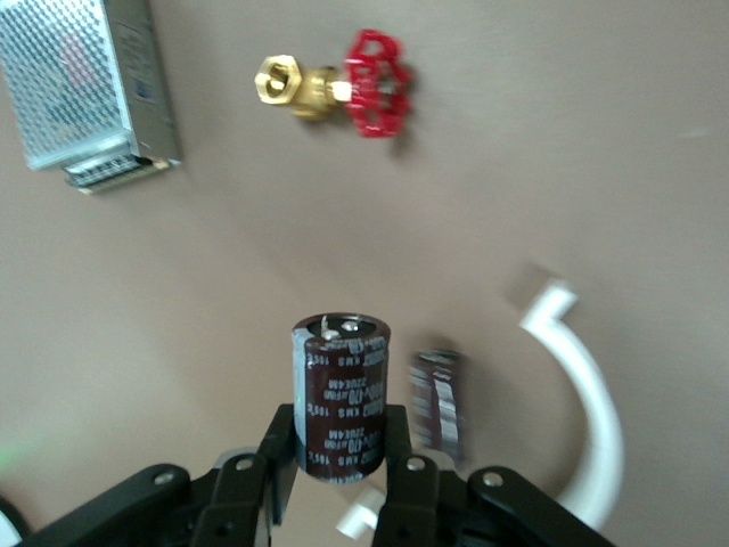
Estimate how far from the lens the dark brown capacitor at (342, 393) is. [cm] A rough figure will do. 13 cm
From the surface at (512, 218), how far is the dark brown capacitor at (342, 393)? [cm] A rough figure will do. 15 cm
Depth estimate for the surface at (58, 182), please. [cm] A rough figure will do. 35 cm
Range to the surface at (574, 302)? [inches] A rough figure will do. 9 in
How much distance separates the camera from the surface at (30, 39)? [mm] 288 mm
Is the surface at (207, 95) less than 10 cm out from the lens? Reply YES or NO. NO
